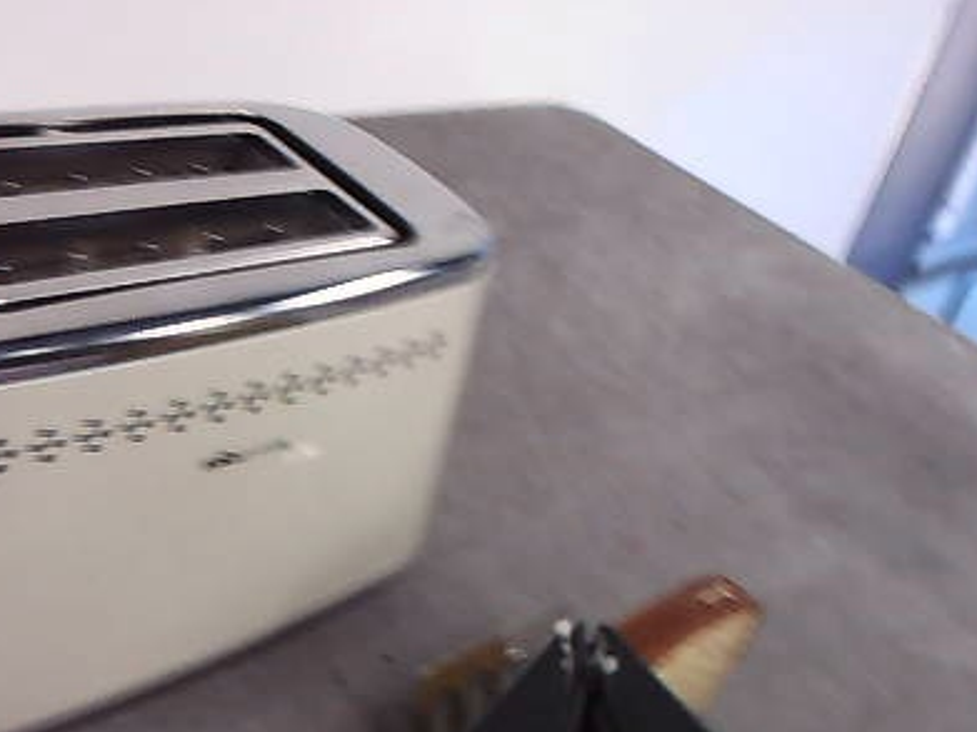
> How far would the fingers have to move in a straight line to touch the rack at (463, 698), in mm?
330
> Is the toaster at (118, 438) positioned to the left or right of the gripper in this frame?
left
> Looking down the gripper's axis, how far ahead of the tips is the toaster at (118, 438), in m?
0.206
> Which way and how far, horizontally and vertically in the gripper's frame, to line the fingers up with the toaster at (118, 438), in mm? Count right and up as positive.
-141, -49
